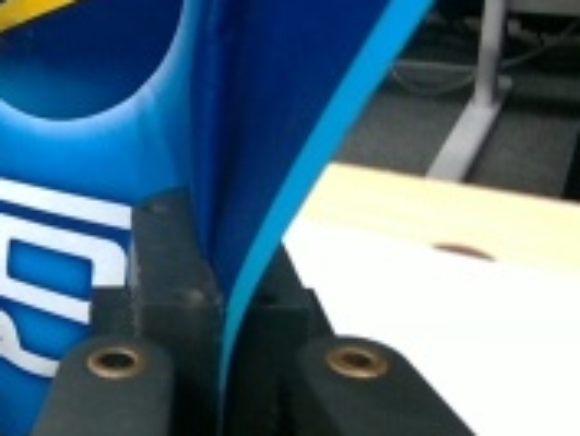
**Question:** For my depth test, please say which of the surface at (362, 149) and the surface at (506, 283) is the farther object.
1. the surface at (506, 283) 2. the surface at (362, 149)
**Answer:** 2

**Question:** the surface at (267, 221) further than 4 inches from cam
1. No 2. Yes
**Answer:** 1

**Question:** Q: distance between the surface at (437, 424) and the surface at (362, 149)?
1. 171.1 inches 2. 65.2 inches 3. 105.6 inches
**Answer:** 2

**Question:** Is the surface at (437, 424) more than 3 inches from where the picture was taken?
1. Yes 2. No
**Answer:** 2

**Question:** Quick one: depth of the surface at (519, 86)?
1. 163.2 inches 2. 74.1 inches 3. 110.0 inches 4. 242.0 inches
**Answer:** 2

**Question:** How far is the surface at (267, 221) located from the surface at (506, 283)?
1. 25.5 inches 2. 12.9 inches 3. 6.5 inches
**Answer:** 2

